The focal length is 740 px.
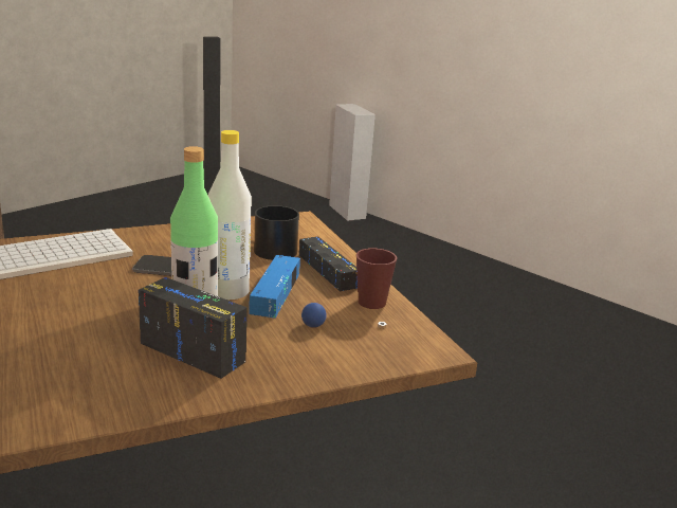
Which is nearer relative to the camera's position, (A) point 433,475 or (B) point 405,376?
(B) point 405,376

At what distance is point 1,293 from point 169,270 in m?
0.298

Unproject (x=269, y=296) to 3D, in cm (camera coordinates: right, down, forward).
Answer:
(-12.0, 7.5, 129.4)

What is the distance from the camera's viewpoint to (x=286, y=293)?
136.5 cm

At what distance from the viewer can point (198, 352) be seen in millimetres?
1126

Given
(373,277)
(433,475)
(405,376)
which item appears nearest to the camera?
(405,376)

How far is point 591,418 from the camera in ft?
8.681

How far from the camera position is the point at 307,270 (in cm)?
149.5

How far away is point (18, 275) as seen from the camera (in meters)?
1.381

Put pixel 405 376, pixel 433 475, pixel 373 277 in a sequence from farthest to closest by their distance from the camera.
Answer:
pixel 433 475 > pixel 373 277 > pixel 405 376

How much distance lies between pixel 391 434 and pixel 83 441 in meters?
1.637

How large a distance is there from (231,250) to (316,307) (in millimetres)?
189

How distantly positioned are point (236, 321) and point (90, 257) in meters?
0.482

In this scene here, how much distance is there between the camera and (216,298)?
1.144 m

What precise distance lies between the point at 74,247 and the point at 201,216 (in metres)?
0.436

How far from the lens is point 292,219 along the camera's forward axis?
1509 mm

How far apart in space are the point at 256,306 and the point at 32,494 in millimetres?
1244

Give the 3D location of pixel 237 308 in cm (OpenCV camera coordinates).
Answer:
(-15.2, 8.2, 112.0)

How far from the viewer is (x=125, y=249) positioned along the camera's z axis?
1.494 metres

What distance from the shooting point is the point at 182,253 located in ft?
3.914

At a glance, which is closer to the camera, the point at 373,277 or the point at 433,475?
the point at 373,277

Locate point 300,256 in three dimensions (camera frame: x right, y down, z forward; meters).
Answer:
(-0.078, 0.006, 1.550)
